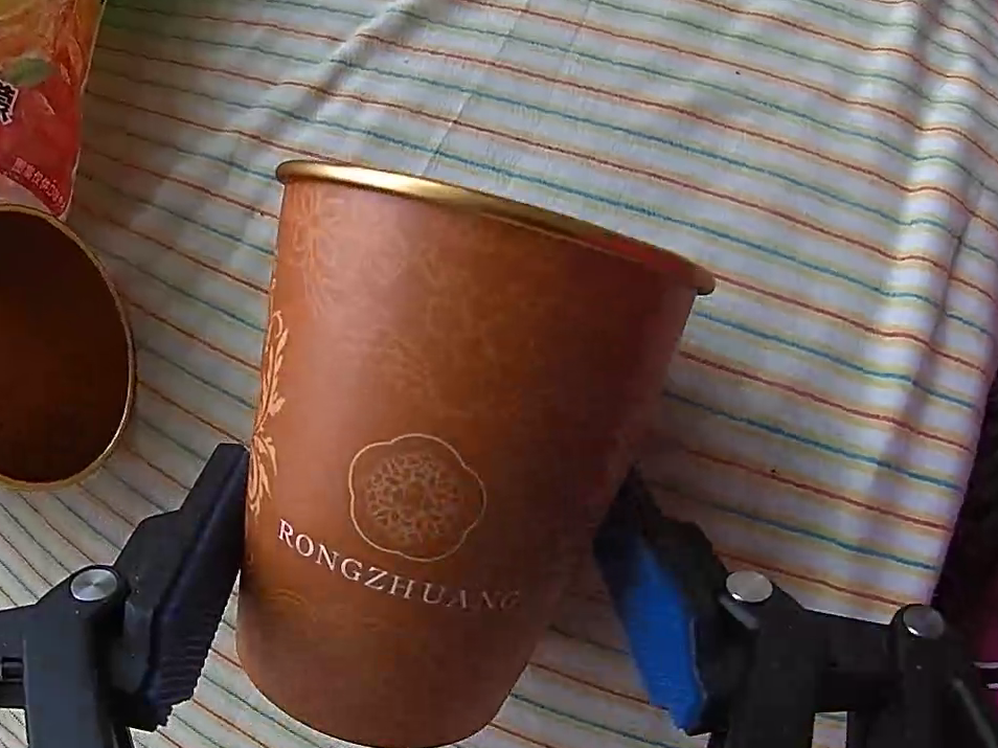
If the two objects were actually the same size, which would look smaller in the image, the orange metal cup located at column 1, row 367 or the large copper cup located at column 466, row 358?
the orange metal cup
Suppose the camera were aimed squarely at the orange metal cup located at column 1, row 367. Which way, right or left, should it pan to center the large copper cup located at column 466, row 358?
right
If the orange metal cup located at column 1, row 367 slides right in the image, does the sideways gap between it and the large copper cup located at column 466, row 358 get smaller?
yes
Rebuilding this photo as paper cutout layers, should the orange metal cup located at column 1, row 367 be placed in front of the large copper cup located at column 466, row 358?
no
